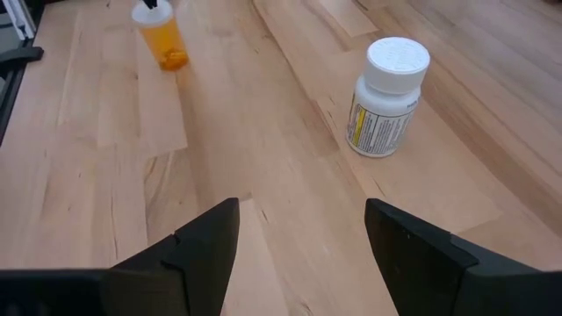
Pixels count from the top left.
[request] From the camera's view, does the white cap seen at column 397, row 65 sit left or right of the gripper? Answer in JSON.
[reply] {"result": "right"}
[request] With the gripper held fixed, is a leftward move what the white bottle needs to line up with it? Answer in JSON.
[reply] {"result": true}
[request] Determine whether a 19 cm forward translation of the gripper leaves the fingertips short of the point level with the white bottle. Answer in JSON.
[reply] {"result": false}
